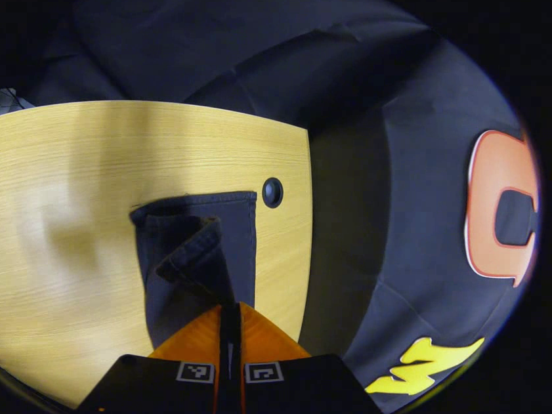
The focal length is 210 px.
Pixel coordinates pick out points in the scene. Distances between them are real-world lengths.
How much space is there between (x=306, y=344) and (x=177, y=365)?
62.7cm

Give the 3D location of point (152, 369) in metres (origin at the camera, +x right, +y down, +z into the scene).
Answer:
(-0.043, 0.071, 0.046)

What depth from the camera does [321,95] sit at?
428 mm

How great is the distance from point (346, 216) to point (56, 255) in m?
0.463

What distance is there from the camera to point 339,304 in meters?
0.420

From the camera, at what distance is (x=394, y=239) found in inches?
12.85

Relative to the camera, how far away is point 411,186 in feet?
0.974

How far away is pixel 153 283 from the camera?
0.198m

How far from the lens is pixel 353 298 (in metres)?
0.391

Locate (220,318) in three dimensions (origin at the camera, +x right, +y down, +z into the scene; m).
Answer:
(-0.031, 0.078, 0.109)

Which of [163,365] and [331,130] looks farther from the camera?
[331,130]

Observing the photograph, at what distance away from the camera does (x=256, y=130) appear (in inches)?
13.12

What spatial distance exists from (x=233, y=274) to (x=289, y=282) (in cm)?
18.3

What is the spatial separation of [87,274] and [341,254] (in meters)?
0.438

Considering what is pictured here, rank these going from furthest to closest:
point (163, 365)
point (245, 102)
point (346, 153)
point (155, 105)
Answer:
point (245, 102) > point (346, 153) > point (155, 105) > point (163, 365)

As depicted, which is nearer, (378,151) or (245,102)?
(378,151)

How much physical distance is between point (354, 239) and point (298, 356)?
1.153 ft

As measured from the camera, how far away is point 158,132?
20.5cm

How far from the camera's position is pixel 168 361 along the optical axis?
0.054 metres

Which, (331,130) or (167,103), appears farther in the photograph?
(331,130)

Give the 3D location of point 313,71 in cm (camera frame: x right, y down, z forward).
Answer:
(11.1, -37.1, 40.7)

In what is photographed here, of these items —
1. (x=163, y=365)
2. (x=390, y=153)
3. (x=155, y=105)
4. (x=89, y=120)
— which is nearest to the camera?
(x=163, y=365)

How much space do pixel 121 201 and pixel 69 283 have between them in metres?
0.123
